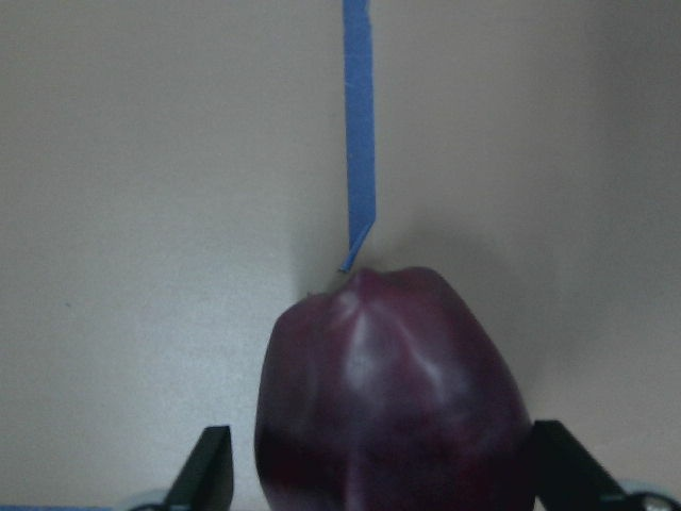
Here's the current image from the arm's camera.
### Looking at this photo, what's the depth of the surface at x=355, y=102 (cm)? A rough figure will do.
17 cm

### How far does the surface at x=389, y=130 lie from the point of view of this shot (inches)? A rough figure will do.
7 in

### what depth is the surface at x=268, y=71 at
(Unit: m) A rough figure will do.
0.18 m

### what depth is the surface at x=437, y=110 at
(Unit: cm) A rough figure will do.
17 cm

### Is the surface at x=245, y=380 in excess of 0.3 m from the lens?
nope

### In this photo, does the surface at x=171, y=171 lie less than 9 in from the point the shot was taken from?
yep

